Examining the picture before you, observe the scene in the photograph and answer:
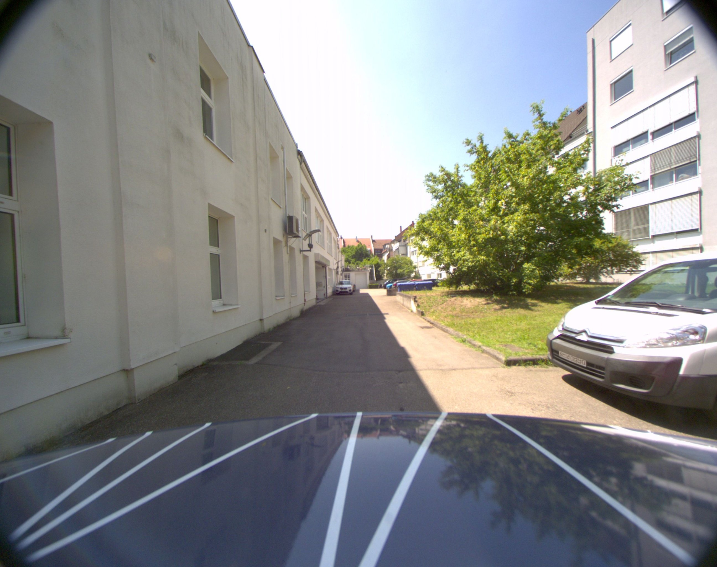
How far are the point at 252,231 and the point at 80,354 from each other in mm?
5172

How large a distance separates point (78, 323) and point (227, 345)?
11.2 feet

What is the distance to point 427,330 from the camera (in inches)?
351

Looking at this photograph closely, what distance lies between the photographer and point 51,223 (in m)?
2.61

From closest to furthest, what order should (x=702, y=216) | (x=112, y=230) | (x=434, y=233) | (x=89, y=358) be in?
(x=89, y=358)
(x=112, y=230)
(x=434, y=233)
(x=702, y=216)

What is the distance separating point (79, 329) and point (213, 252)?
372 cm

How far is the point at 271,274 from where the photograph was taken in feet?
29.4

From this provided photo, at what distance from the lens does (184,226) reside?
4.58 meters

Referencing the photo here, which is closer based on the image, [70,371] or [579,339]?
[70,371]

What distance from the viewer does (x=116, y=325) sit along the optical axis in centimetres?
318

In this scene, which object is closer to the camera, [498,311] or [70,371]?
[70,371]

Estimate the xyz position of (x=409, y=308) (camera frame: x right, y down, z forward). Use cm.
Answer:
(262, 113, 1323)

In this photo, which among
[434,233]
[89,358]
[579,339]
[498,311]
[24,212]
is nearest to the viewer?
[24,212]

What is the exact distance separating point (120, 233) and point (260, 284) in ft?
14.7

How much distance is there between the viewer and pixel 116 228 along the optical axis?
10.5 ft

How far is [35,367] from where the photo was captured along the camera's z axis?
239 cm

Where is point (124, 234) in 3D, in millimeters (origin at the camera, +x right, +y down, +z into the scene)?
(-3089, -674, 3306)

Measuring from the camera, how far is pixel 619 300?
13.0 ft

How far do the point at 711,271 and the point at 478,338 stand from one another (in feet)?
13.5

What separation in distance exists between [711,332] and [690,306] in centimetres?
212

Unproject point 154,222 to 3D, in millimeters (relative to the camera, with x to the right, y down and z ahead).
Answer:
(-3096, -965, 3793)

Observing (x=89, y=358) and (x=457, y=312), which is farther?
(x=457, y=312)

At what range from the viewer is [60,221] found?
268cm
